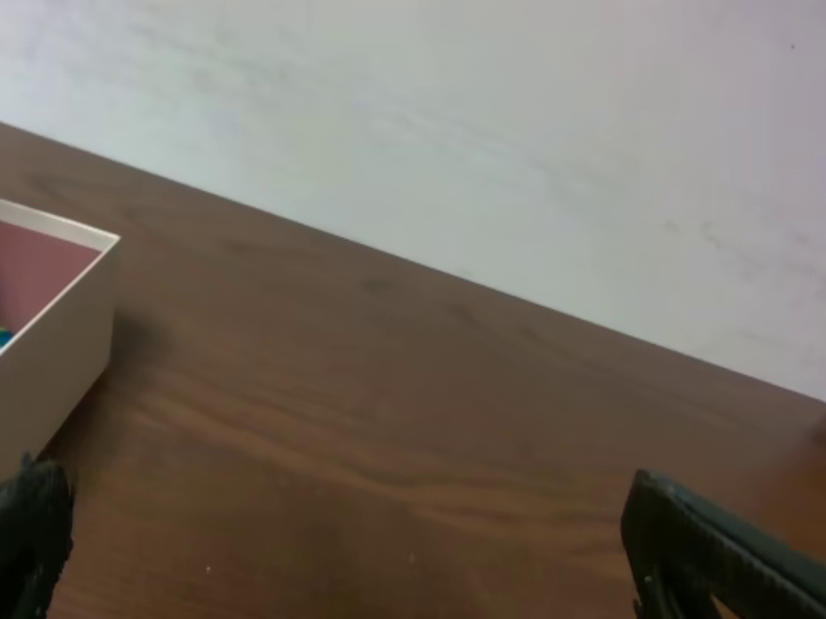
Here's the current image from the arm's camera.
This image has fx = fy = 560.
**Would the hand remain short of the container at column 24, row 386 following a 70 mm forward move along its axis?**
Yes.

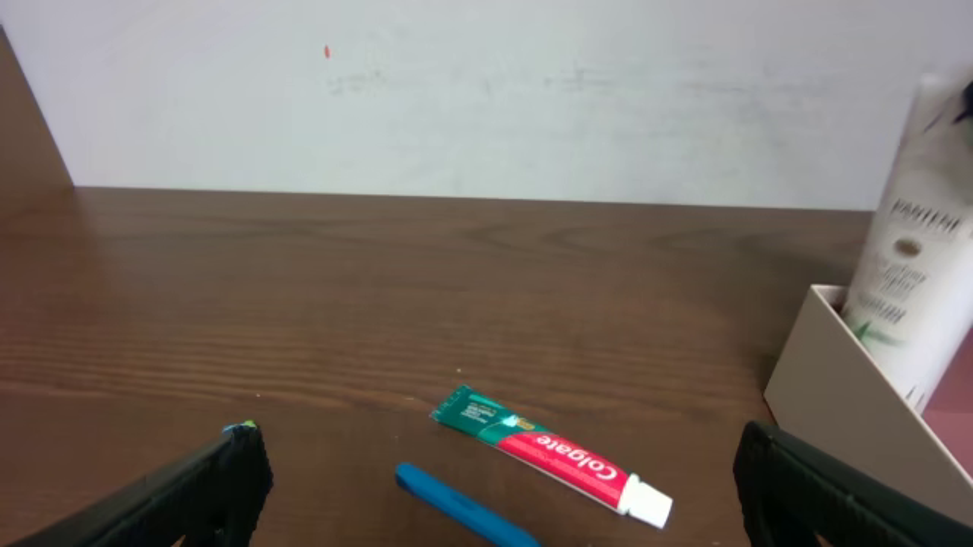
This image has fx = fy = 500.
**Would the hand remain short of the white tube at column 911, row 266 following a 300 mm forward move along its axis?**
No.

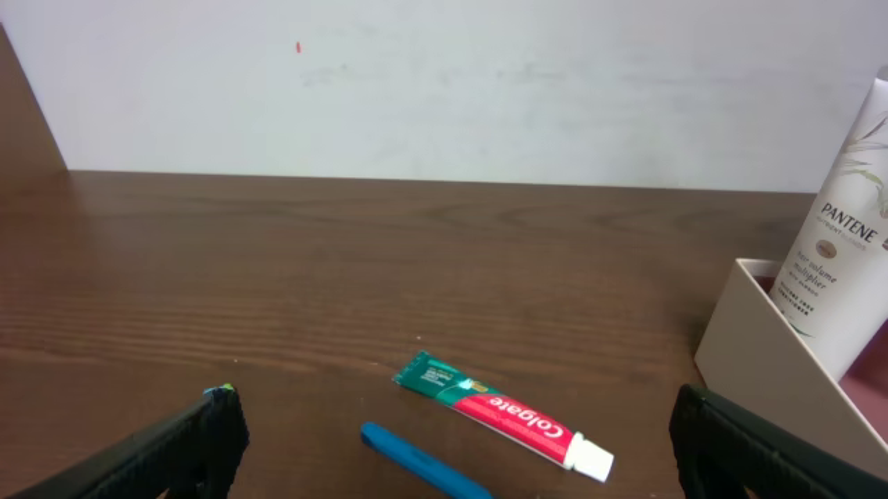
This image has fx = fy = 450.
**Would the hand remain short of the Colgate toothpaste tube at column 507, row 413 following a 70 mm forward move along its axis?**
Yes.

